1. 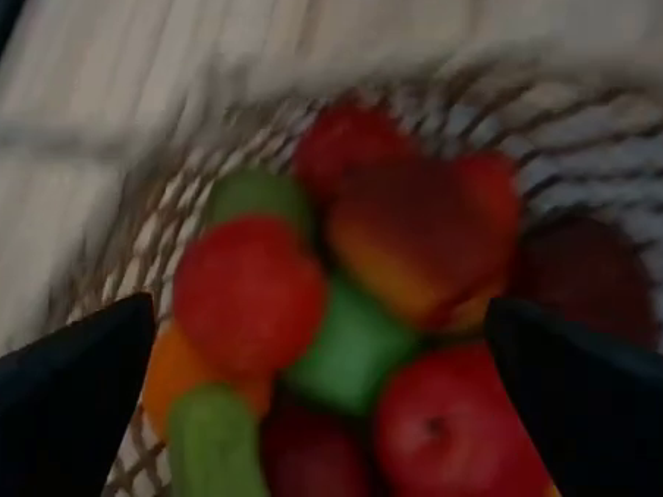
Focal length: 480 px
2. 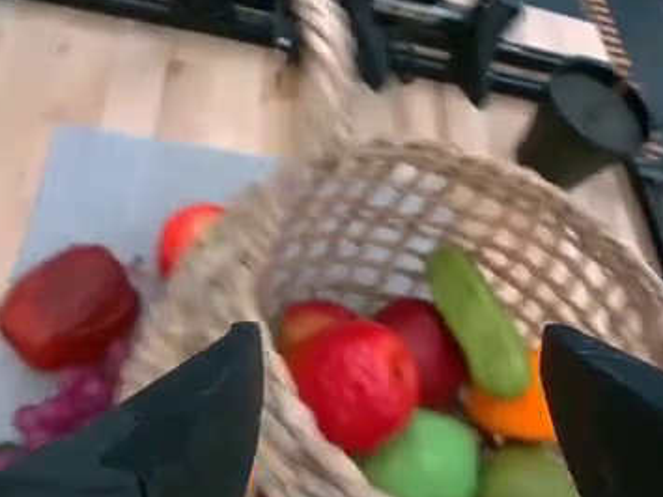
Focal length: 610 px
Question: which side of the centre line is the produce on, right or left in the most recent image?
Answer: right

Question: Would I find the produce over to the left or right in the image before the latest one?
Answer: left

